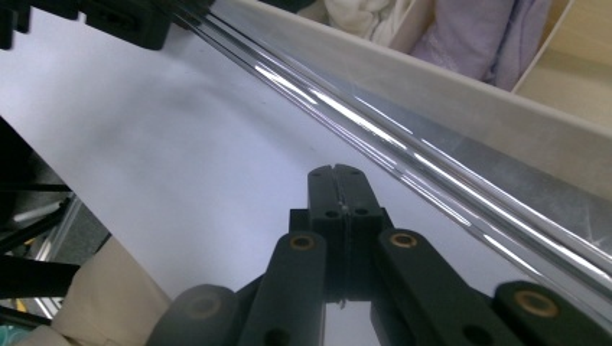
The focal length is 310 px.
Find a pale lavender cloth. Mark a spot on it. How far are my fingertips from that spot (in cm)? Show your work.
Where the fingertips would meet: pixel (330, 190), depth ≈ 11.2 cm
Pale lavender cloth: pixel (458, 45), depth ≈ 14.4 cm
Forward = object depth − fingertip depth = 14.4 − 11.2 = 3.2 cm
Right of the fingertips ≈ 6.2 cm
Down from the fingertips ≈ -6.5 cm
Distance = √(forward² + right² + down²) = √(3.2² + 6.2² + (-6.5)²) = 9.5 cm
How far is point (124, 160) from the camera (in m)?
0.276
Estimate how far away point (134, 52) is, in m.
0.299
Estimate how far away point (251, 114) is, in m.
0.231
